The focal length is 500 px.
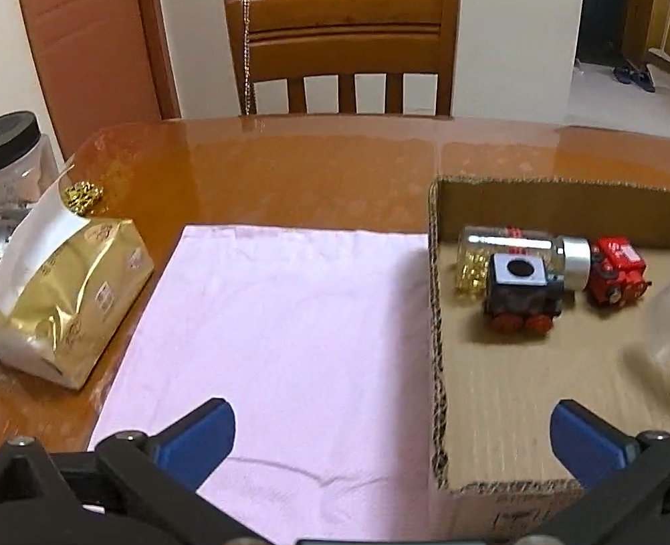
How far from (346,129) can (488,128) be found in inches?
6.89

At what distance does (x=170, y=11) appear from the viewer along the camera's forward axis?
189.5 centimetres

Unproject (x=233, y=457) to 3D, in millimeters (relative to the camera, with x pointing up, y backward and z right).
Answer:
(-109, -279, -63)

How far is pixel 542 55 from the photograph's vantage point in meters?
1.823

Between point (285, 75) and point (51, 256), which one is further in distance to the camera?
point (285, 75)

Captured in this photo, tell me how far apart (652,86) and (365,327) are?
340.0cm

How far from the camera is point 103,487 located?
0.087 m

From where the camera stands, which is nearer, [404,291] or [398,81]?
[404,291]

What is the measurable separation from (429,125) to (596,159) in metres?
0.205

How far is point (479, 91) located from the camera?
1989mm

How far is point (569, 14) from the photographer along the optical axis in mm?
1672

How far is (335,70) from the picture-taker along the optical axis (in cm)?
78.9

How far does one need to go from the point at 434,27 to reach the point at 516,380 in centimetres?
65.2

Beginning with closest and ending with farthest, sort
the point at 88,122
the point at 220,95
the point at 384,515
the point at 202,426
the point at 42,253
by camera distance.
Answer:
the point at 202,426
the point at 384,515
the point at 42,253
the point at 88,122
the point at 220,95

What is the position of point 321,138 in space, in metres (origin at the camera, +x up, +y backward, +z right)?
(0.157, -0.571, -0.017)

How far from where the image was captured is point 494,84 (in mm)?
1951

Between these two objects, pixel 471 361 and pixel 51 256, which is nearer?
pixel 471 361

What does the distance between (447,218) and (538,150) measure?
0.757 feet

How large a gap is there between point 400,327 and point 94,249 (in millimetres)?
235

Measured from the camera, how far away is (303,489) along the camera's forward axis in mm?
261

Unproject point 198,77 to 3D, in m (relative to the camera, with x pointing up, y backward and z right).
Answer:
(0.888, -2.109, -0.640)

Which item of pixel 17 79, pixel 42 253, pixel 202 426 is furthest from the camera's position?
pixel 17 79

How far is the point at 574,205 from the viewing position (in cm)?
35.9
